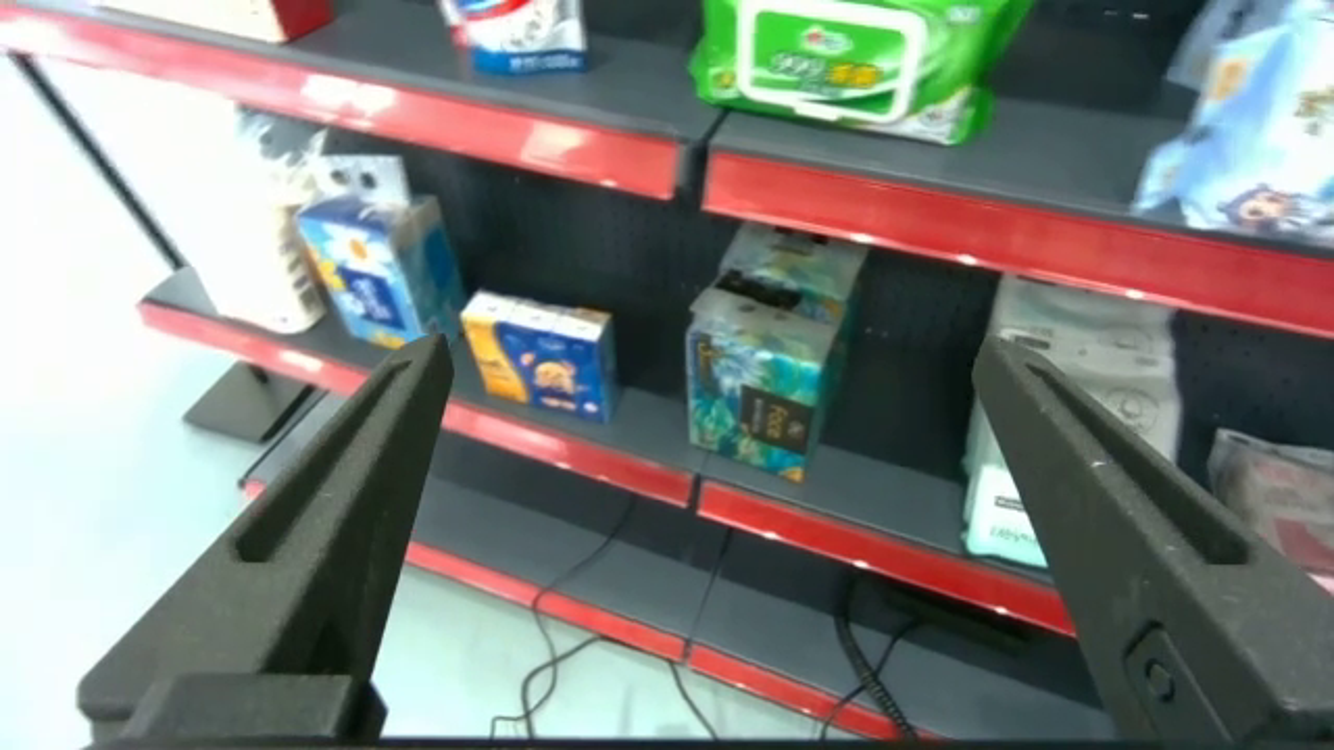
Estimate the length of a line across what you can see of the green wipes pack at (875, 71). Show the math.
True size ≈ 19.2 cm
Edge pixels: (693, 71), (984, 71)
Size in the image = 984 - 693 = 291 px
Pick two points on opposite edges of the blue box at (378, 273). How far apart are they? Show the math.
True size ≈ 14.8 cm
Edge pixels: (330, 289), (451, 250)
Size in the image = √((451 - 330)² + (289 - 250)²) = 127 px
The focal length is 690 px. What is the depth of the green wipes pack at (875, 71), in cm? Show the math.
Distance from the camera = focal length × true size / size in the image = 690 × 19.2 / 291 = 45.5 cm
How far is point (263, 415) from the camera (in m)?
1.36
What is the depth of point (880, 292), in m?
0.84
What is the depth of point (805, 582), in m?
1.01
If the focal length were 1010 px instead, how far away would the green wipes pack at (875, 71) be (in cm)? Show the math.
Distance from the camera = focal length × true size / size in the image = 1010 × 19.2 / 291 = 66.6 cm
